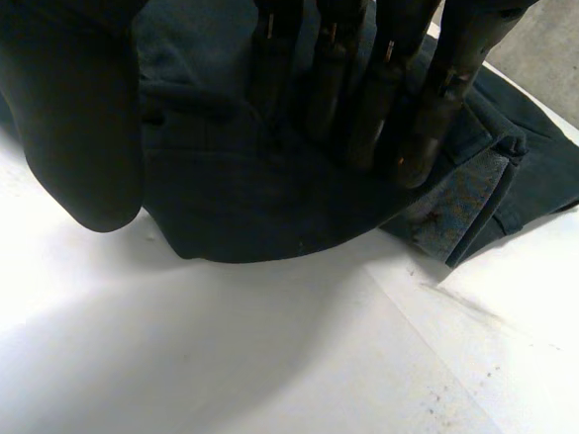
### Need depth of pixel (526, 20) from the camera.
55.9 centimetres

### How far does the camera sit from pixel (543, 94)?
56.6 centimetres

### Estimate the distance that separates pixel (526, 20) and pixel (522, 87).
9.2 centimetres

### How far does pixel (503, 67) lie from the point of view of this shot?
59.3 centimetres

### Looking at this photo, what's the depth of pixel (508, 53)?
58.4 centimetres

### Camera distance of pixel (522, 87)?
58.3 centimetres

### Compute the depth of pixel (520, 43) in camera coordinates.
57.0 centimetres

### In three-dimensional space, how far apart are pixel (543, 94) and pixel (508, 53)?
8.0 centimetres

